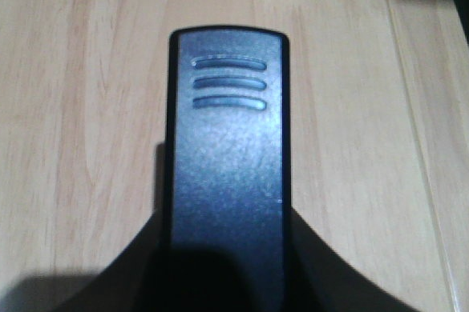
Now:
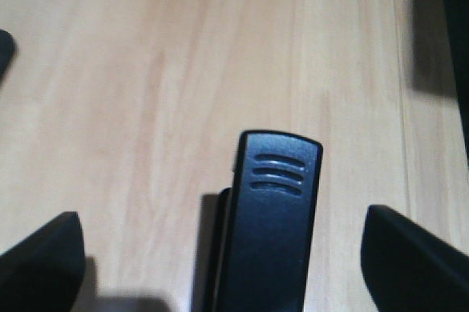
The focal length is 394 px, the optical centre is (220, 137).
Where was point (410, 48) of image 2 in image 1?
out of view
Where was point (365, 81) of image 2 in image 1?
out of view
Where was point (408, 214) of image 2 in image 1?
[415, 138]
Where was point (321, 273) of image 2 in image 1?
[319, 226]
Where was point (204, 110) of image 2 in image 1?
[146, 49]
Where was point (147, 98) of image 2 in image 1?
[70, 43]
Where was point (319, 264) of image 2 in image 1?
[315, 216]
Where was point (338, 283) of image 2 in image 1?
[342, 236]
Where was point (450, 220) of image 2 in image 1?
[468, 139]
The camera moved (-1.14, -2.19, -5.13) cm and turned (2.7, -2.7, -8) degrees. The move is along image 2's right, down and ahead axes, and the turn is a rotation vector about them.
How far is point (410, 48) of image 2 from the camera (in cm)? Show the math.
In image 1: out of view, so can't triangulate
Estimated depth ≈ 28.5 cm
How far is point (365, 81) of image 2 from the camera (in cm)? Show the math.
In image 1: out of view, so can't triangulate
Estimated depth ≈ 26.8 cm
